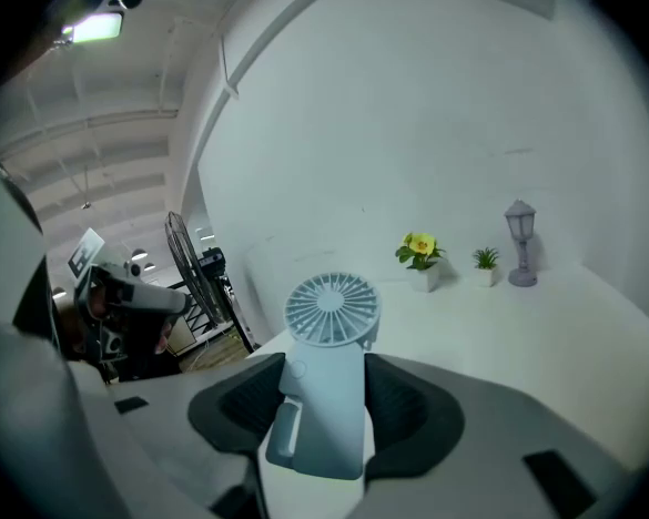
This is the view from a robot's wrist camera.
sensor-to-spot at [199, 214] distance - 250.9 cm
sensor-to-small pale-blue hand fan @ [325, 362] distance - 8.7 cm
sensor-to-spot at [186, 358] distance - 177.6 cm
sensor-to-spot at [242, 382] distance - 5.8 cm
